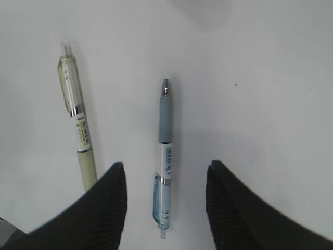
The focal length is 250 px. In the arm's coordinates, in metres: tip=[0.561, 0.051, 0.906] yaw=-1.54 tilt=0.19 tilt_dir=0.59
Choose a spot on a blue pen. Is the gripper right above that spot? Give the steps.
Blue pen: pixel (165, 156)
Where the gripper would land: (175, 111)
Error right in the picture ≈ -0.008 m
Error up in the picture ≈ -0.039 m
Picture right, in the arm's axes = (cos(yaw), sin(yaw)) = (cos(-1.54), sin(-1.54)) = (0.031, -1.000)
Picture up, in the arm's axes = (-sin(yaw), cos(yaw)) = (1.000, 0.031)
Move = error right * picture right + error up * picture up = -0.008 * (0.031, -1.000) + (-0.039) * (1.000, 0.031) = (-0.039, 0.007) m
Goal = tip + move = (0.561, 0.051) + (-0.039, 0.007) = (0.522, 0.058) m
Distance to move = sqrt((-0.039)^2 + 0.007^2) = 0.040 m
Lined up (within 0.02 m)? 0.040 >= 0.02, so no
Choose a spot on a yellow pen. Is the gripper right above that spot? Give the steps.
Yellow pen: pixel (77, 130)
Where the gripper would land: (175, 111)
Error right in the picture ≈ -0.087 m
Error up in the picture ≈ -0.017 m
Picture right, in the arm's axes = (cos(yaw), sin(yaw)) = (cos(-1.54), sin(-1.54)) = (0.031, -1.000)
Picture up, in the arm's axes = (-sin(yaw), cos(yaw)) = (1.000, 0.031)
Move = error right * picture right + error up * picture up = -0.087 * (0.031, -1.000) + (-0.017) * (1.000, 0.031) = (-0.020, 0.086) m
Goal = tip + move = (0.561, 0.051) + (-0.020, 0.086) = (0.541, 0.137) m
Distance to move = sqrt((-0.020)^2 + 0.086^2) = 0.088 m
Lined up (within 0.02 m)? 0.088 >= 0.02, so no
